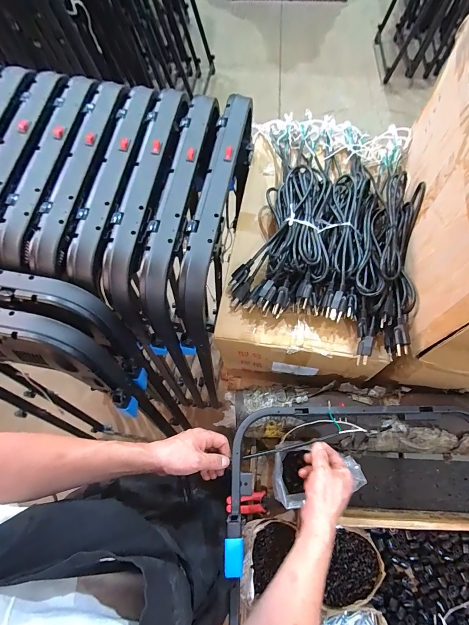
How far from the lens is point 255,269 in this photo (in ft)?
2.05

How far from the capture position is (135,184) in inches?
23.91

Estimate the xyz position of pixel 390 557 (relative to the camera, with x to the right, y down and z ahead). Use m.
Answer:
(0.347, 0.546, 0.538)

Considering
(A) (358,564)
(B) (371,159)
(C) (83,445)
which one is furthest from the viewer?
(B) (371,159)

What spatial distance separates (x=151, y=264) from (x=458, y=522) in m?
0.71

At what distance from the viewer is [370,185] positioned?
69.9 cm

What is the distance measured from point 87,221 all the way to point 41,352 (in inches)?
8.94

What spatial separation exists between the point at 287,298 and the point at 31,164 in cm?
51.2

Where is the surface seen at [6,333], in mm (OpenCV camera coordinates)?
(-326, 45, 492)

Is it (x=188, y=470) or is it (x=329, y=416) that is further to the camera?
(x=329, y=416)

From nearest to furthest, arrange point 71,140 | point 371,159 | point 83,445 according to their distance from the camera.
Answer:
1. point 83,445
2. point 71,140
3. point 371,159

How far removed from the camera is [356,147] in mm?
755

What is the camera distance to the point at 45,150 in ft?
2.20

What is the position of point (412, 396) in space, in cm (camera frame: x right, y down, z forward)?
(36.8, 17.7, 55.8)

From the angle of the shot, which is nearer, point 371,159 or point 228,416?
point 228,416

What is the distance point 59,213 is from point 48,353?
240 millimetres

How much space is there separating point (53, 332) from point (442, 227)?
23.98 inches

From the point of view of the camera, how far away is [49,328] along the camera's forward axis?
19.35 inches

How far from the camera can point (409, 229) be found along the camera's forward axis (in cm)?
58.9

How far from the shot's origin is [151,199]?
1.931 ft

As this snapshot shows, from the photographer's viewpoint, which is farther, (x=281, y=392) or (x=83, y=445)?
(x=281, y=392)

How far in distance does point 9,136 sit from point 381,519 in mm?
977

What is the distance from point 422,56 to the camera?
2219 millimetres
